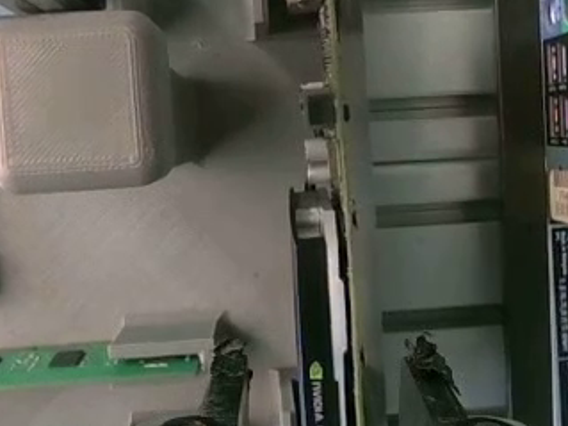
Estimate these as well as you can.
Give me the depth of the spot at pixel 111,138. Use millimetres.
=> 113 millimetres
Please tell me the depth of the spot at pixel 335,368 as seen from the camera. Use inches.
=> 7.3 inches
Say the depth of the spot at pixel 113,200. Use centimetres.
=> 25.4 centimetres
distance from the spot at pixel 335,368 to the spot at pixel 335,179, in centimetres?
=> 4.9 centimetres
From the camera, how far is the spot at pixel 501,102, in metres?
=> 0.243 metres
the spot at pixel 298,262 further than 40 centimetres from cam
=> nope
